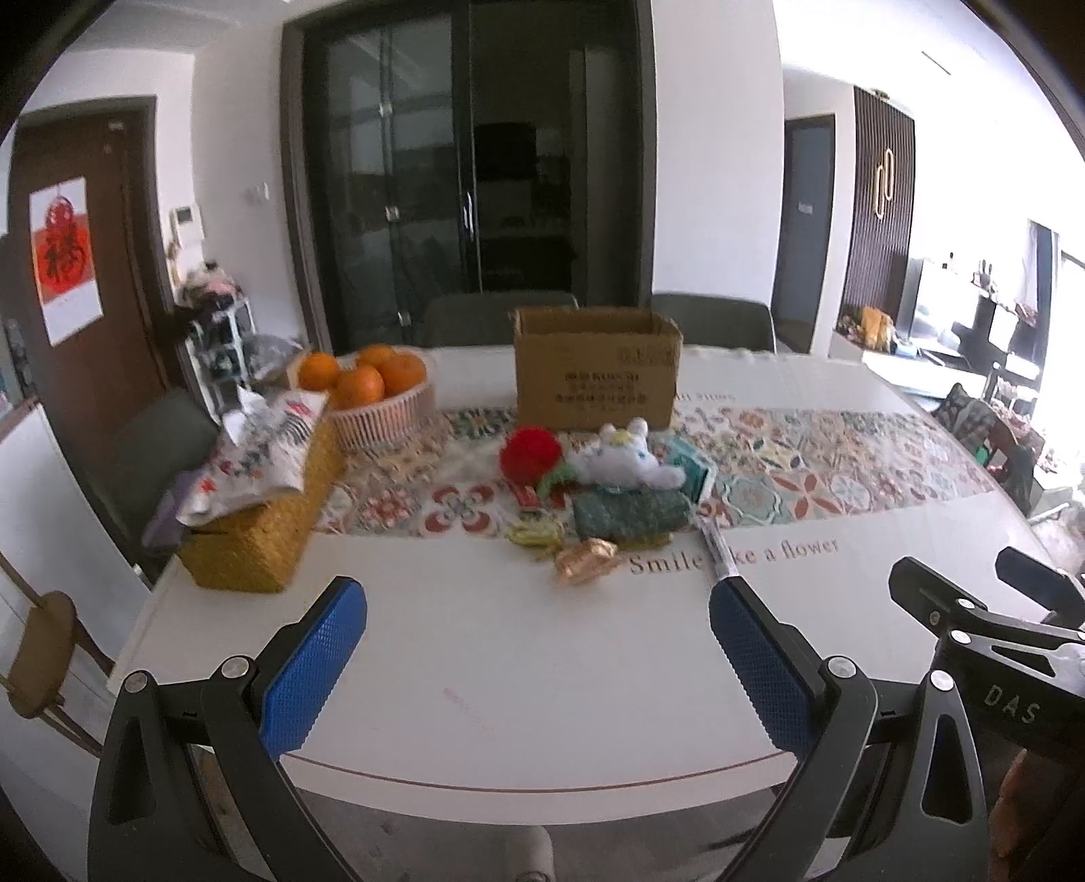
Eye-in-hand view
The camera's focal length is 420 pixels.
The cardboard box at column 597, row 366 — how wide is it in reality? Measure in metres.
It's about 0.228 m across.
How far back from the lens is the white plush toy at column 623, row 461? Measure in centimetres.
Roughly 47.3 cm.
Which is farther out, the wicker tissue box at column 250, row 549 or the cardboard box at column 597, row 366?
The cardboard box is the farther one.
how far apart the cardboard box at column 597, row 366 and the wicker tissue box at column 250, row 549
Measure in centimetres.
About 48.4 cm apart.
